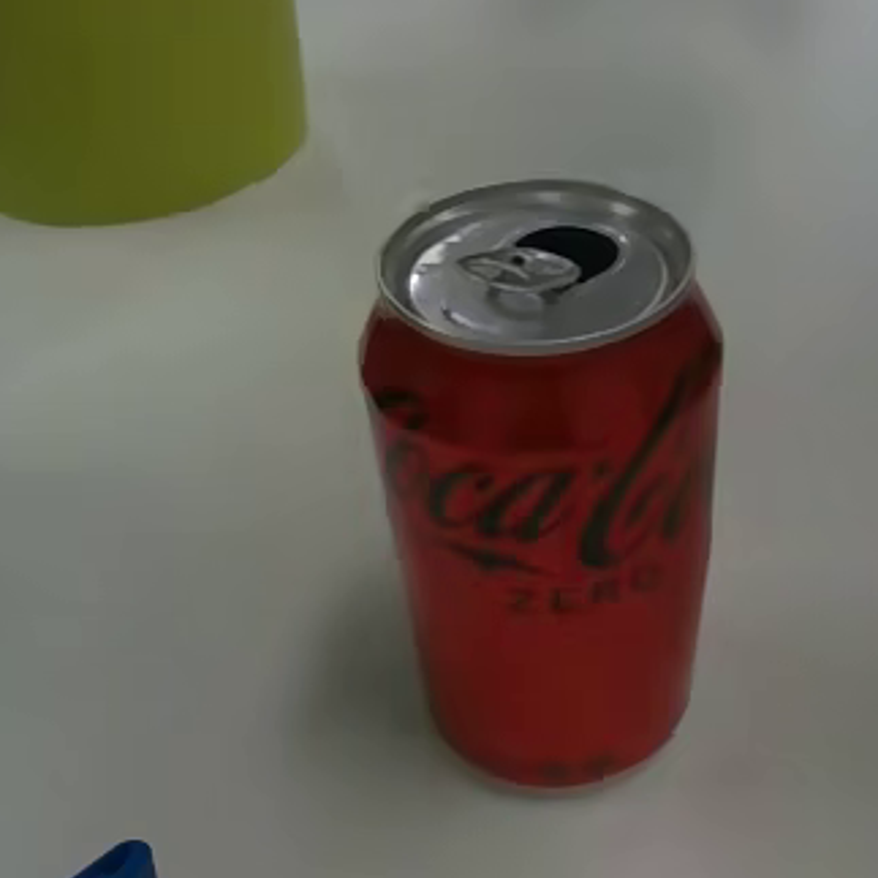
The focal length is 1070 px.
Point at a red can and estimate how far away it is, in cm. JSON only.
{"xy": [545, 411], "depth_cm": 17.1}
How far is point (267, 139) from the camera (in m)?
0.48
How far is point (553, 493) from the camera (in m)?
0.18
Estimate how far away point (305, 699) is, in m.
0.28
